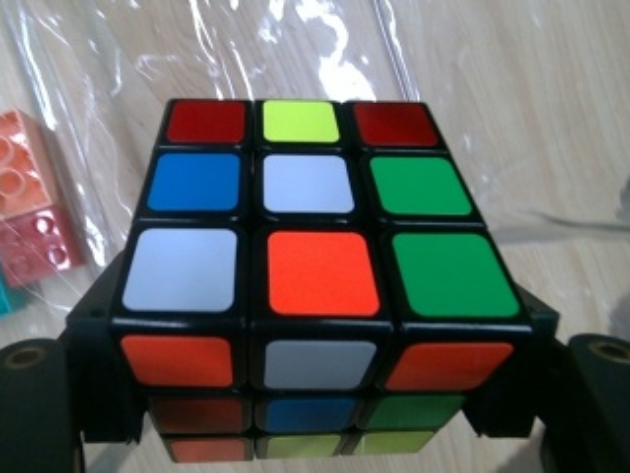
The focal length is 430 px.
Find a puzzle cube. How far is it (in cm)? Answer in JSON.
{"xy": [302, 259], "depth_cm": 7.1}
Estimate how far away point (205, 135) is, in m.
0.092
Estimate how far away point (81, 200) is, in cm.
22.3
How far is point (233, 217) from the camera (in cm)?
7.7
